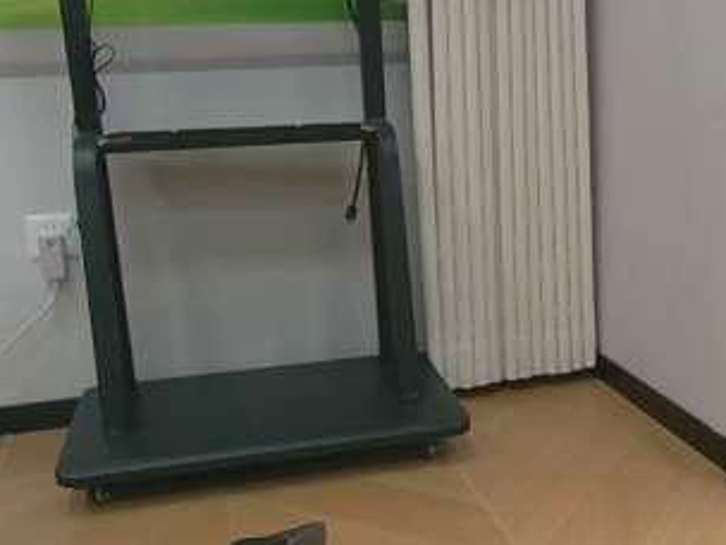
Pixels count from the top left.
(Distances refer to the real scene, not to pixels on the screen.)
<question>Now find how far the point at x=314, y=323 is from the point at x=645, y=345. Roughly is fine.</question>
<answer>about 0.7 m</answer>
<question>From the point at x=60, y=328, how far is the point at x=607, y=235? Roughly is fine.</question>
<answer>about 1.1 m</answer>
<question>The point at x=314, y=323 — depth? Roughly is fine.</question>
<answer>about 2.0 m</answer>
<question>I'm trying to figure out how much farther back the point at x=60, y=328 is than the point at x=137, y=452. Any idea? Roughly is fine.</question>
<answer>about 0.3 m</answer>
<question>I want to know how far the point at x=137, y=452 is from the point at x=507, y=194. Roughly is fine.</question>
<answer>about 0.9 m</answer>
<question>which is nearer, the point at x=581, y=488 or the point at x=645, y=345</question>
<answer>the point at x=581, y=488</answer>
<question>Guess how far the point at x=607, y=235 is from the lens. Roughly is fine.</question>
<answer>about 1.9 m</answer>
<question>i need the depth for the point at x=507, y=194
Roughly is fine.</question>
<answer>about 1.9 m</answer>
